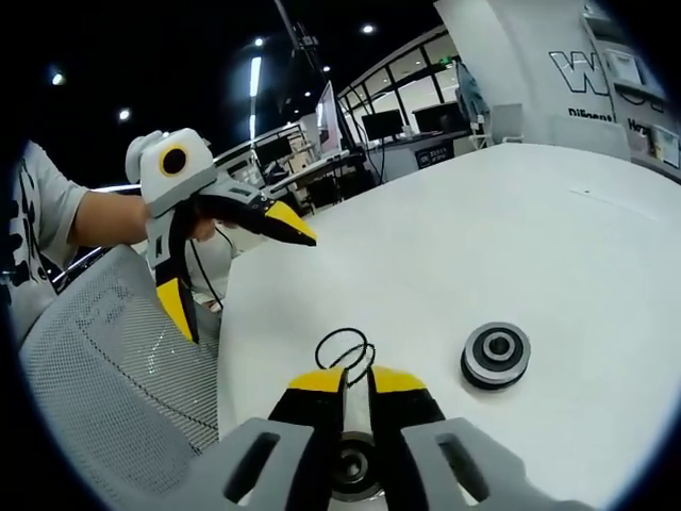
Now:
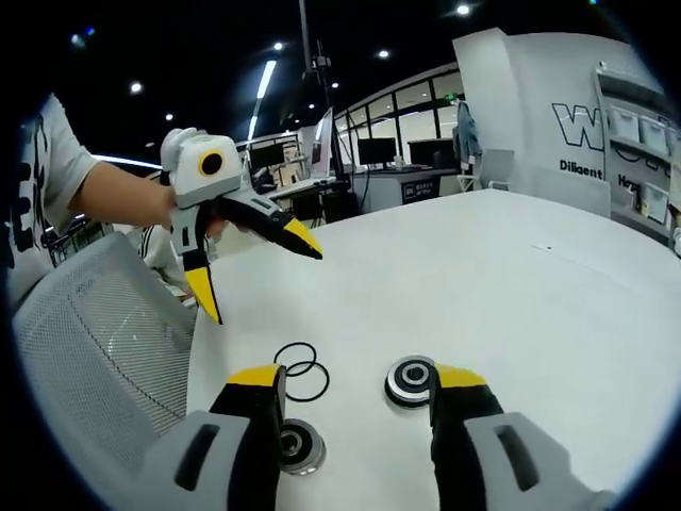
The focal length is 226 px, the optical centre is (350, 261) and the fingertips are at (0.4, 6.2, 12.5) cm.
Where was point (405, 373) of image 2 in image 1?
[488, 346]
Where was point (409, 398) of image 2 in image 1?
[495, 379]
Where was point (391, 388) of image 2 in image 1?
[471, 368]
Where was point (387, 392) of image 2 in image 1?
[466, 374]
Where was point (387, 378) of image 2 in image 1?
[465, 356]
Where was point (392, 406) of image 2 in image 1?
[473, 391]
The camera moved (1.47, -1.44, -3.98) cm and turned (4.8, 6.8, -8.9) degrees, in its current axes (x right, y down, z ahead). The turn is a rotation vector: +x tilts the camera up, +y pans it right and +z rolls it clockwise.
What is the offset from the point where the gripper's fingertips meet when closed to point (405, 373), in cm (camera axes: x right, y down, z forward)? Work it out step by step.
Same point in image 1: (488, 346)
Lens distortion: too large to triangulate
Depth by eye ≈ 14.5 cm
Right of the camera ≈ 4.0 cm
Down from the camera ≈ 8.1 cm
Offset = (right, down, depth) - fingertips = (4.0, 8.1, 14.5) - (0.4, 6.2, 12.5) = (3.6, 1.9, 2.0) cm
Between the fingers? no
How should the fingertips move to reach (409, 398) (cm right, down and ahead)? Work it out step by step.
Same point in image 1: (495, 379)
Lens distortion: too large to triangulate
Depth by eye ≈ 12.9 cm
Right of the camera ≈ 4.0 cm
Down from the camera ≈ 9.4 cm
Offset = (right, down, depth) - fingertips = (4.0, 9.4, 12.9) - (0.4, 6.2, 12.5) = (3.6, 3.2, 0.4) cm
Between the fingers? no
